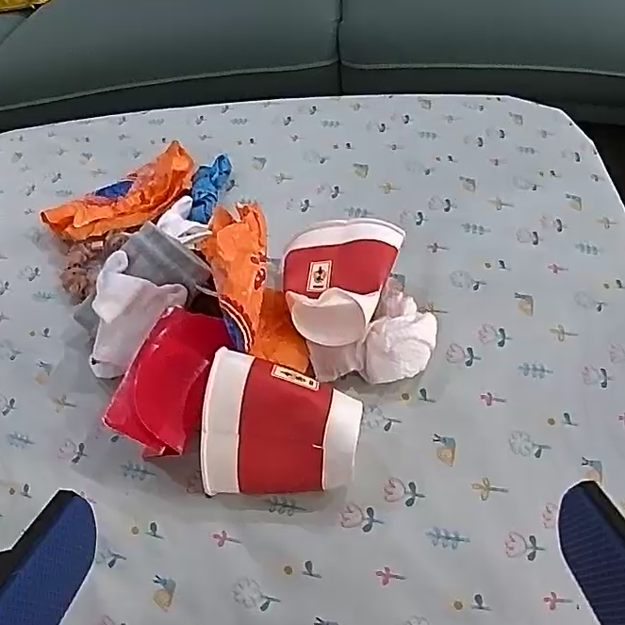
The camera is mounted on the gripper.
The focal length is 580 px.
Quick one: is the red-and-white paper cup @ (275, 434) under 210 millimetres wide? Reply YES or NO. YES
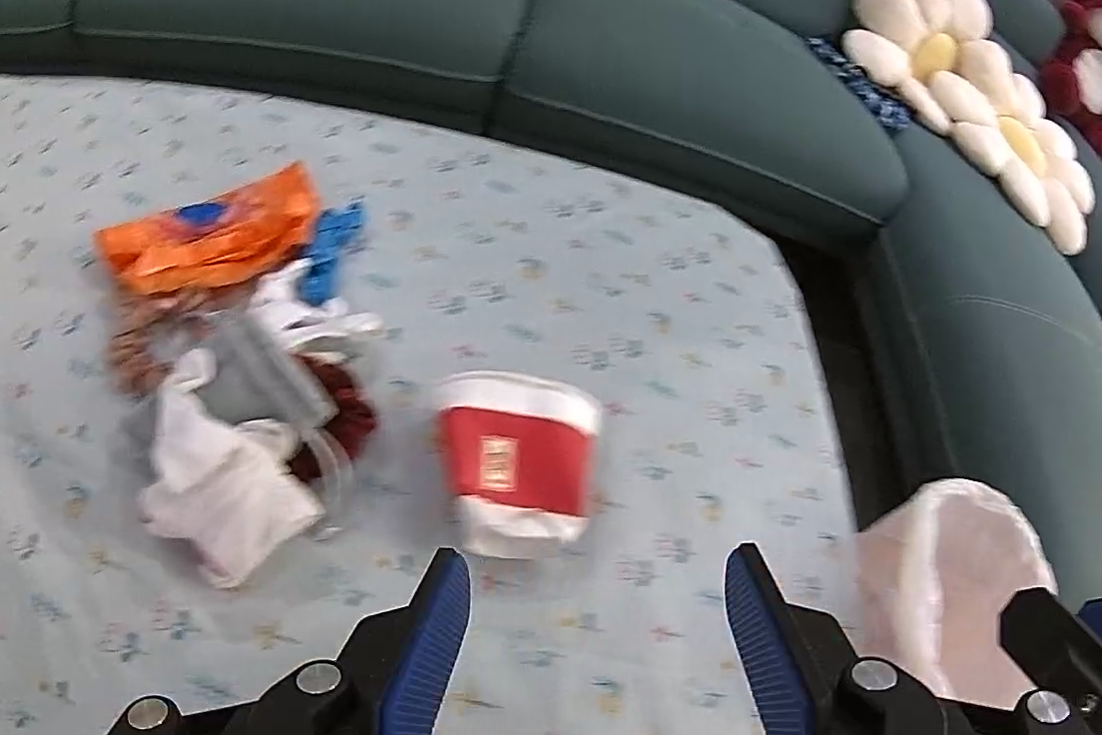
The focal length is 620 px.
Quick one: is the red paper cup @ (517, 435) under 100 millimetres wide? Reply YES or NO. YES
